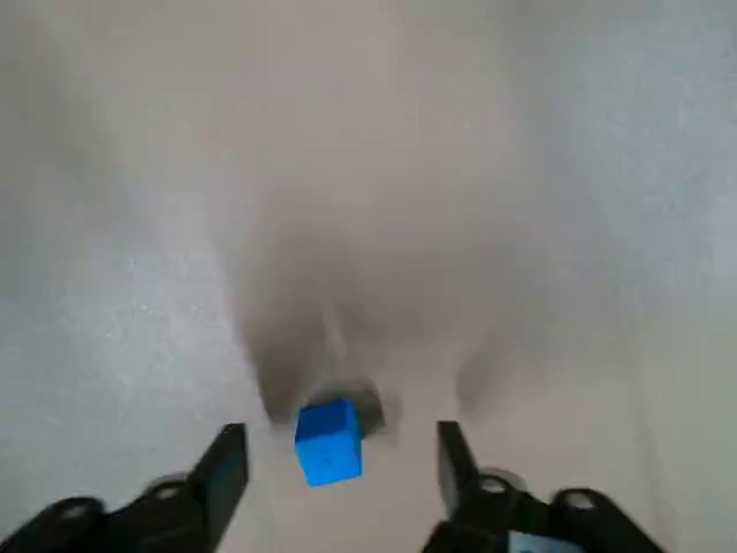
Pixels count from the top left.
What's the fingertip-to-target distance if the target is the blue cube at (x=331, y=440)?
0.4 in
